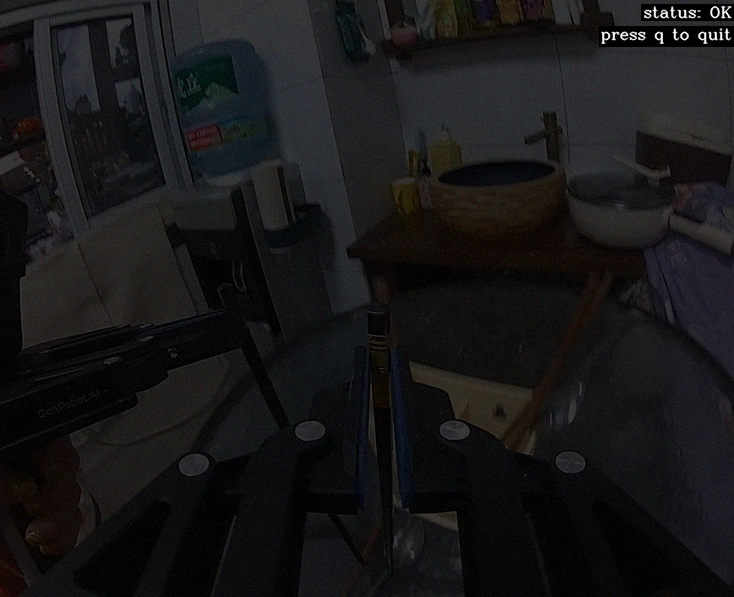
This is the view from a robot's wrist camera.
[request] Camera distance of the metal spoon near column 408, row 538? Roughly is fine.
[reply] 307 millimetres, roughly.
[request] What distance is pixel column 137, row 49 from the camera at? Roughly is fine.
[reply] Roughly 854 millimetres.
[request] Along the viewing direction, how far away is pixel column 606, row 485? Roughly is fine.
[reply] 55 millimetres or so.
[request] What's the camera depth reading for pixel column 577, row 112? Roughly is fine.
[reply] Estimated at 930 millimetres.
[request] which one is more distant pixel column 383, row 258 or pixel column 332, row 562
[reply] Pixel column 383, row 258, I'd say.
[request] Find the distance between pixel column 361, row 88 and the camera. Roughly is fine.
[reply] Close to 1039 millimetres.
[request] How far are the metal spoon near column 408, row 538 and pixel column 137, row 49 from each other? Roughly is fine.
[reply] Around 1392 millimetres, point to point.
